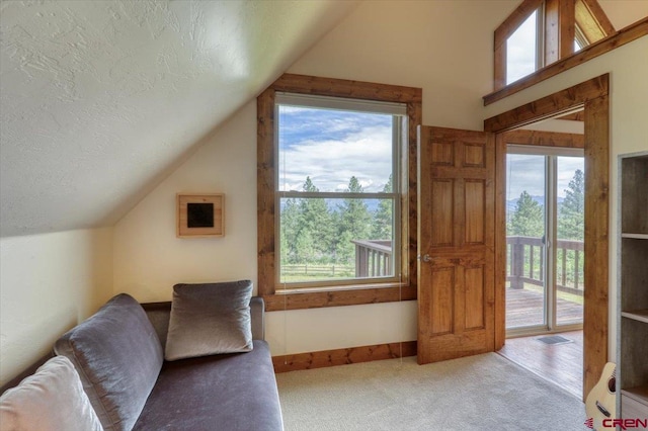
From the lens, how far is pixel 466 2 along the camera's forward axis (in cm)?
288

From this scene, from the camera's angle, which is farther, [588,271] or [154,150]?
[588,271]

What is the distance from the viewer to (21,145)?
0.80 meters

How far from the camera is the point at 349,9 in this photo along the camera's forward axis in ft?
8.05

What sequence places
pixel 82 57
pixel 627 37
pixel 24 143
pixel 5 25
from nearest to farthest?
pixel 5 25 < pixel 82 57 < pixel 24 143 < pixel 627 37

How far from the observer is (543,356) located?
2766 millimetres

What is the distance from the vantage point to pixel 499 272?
287cm

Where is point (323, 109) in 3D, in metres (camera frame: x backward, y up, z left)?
(-2.62, 0.92, 0.00)

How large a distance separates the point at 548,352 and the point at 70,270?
3837mm

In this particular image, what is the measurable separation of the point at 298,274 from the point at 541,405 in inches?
76.5

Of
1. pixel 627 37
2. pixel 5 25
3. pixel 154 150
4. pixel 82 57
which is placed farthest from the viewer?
pixel 627 37

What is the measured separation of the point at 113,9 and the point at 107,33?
66 millimetres

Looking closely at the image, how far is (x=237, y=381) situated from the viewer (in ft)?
5.05

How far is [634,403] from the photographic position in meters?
1.43

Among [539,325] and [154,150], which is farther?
[539,325]

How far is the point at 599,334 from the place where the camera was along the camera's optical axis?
6.43ft

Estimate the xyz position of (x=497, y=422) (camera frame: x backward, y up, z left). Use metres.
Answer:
(-1.87, -1.28, -1.07)

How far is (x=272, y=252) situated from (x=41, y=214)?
1.47 m

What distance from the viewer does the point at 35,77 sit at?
0.63 m

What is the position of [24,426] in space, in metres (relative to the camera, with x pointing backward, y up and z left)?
(-0.75, -0.52, 0.74)

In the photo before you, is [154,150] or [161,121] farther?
[154,150]

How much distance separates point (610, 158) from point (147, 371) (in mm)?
2946

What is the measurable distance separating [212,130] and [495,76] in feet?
9.04
